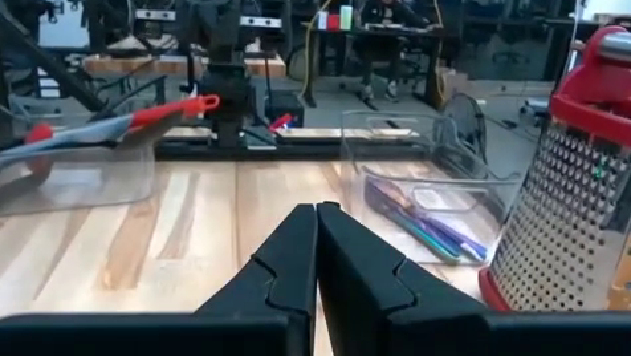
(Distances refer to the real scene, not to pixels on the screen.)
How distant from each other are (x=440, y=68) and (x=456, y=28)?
0.425 m

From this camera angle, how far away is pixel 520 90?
181.81 inches

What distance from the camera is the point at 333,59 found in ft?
14.101

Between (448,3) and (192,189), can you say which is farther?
(448,3)

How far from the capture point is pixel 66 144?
0.513 metres

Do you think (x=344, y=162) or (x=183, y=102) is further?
(x=344, y=162)

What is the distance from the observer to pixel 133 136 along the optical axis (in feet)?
1.608

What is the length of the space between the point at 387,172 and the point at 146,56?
1.241m

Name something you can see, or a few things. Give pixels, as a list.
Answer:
- clear bin (101, 176)

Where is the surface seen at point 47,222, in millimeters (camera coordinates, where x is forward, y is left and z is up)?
(499, 324, -54)

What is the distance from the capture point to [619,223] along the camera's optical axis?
0.989 feet

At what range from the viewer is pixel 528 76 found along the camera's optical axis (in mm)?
4590

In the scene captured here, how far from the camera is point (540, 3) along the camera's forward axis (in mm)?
4371

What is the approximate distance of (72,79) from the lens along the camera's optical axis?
2.051 feet

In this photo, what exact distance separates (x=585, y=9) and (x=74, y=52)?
430.1cm

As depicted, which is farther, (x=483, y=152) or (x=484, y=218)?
(x=483, y=152)

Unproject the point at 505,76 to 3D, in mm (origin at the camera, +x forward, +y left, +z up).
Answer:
(4617, -1993, 1072)
